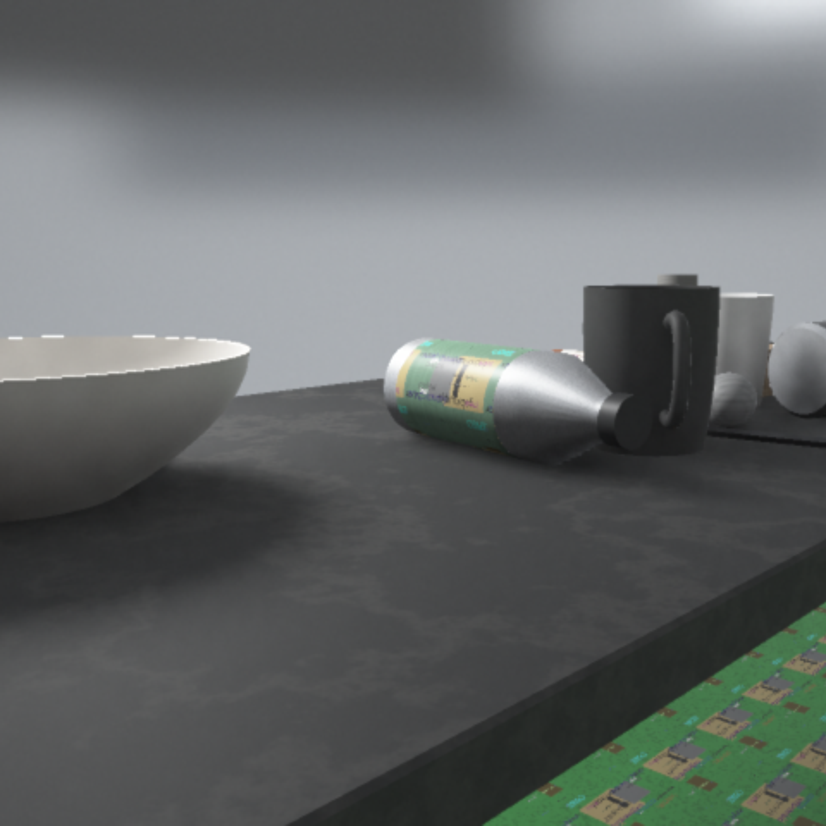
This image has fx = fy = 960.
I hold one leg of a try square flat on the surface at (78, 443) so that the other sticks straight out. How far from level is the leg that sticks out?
38°
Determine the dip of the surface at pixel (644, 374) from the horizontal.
87°
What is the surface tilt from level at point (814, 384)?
90°
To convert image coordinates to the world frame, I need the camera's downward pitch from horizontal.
9°
